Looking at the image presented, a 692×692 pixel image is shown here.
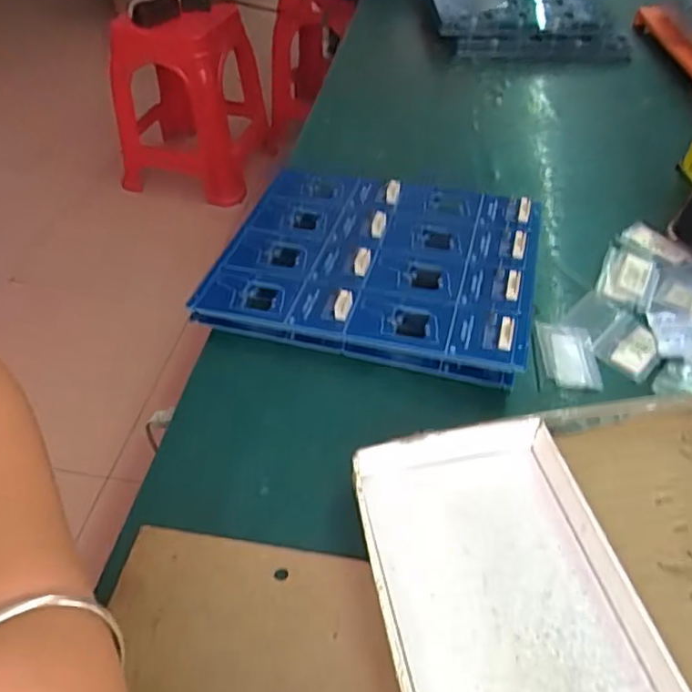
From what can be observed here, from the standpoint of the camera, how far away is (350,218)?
40.4 centimetres

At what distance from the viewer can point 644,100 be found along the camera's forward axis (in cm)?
56.6

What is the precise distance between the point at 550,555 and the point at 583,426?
0.225ft

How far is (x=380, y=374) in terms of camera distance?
33.3 cm

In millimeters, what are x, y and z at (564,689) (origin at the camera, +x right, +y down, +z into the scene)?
(81, 127, 221)

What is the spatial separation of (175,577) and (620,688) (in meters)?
0.18

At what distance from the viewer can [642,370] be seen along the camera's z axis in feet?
1.08

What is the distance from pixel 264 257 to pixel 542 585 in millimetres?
245

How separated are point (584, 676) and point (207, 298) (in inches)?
10.25

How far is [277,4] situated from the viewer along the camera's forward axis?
2.05m

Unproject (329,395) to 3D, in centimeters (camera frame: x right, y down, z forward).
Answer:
(-0.9, 2.7, 32.2)

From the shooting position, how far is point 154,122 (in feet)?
7.43

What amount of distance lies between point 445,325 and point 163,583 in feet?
0.62

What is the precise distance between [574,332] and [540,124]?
0.902 ft

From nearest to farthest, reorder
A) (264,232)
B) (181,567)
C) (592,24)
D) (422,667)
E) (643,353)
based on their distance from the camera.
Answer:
1. (422,667)
2. (181,567)
3. (643,353)
4. (264,232)
5. (592,24)

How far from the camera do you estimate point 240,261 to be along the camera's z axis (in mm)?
374

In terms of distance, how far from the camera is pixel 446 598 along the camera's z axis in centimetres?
24.1

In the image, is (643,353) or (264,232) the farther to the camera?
(264,232)

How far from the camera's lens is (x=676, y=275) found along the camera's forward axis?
1.237 ft

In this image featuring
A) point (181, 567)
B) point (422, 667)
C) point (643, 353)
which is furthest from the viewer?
point (643, 353)

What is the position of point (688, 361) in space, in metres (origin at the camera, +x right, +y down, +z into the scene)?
(0.189, 0.009, 0.328)

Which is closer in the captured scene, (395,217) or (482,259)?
(482,259)

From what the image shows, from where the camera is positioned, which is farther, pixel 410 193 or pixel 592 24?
pixel 592 24
